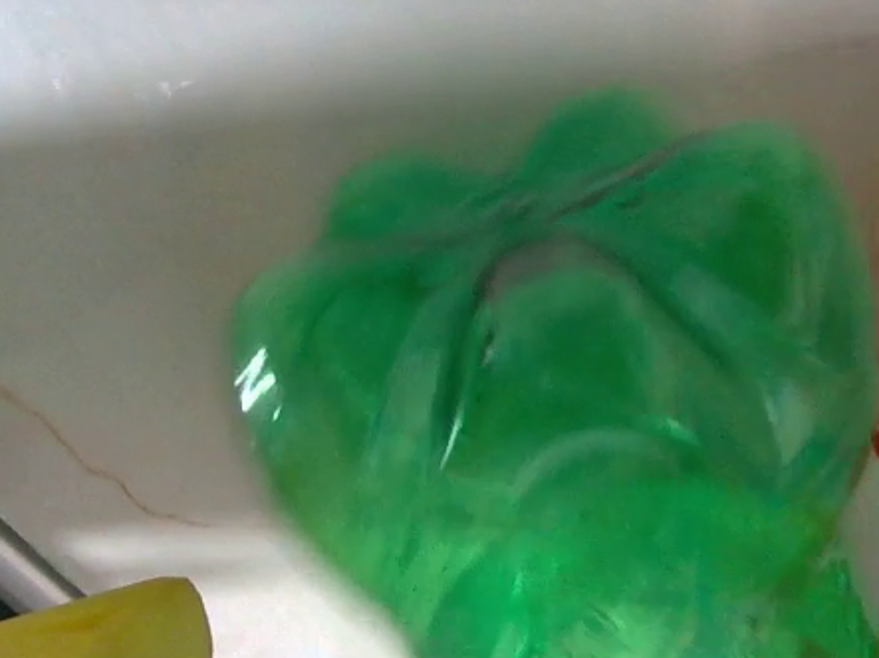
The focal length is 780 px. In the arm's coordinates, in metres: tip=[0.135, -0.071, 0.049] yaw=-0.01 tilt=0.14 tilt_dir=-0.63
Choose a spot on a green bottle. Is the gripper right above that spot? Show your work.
Green bottle: pixel (580, 500)
Spot straight below the gripper: (534, 608)
Offset right in the picture ~ 0.007 m
Offset up in the picture ~ 0.011 m
Picture right, in the arm's axes = (cos(yaw), sin(yaw)) = (cos(-0.01), sin(-0.01)) = (1.000, -0.010)
Picture up, in the arm's axes = (-sin(yaw), cos(yaw)) = (0.010, 1.000)
Move = offset right * picture right + offset up * picture up = 0.007 * (1.000, -0.010) + 0.011 * (0.010, 1.000) = (0.007, 0.011) m
New position = tip + move = (0.135, -0.071) + (0.007, 0.011) = (0.142, -0.060) m
Distance to move = sqrt(0.007**2 + 0.011**2) = 0.013 m
Lined up (within 0.02 m)? 0.013 < 0.02, so yes
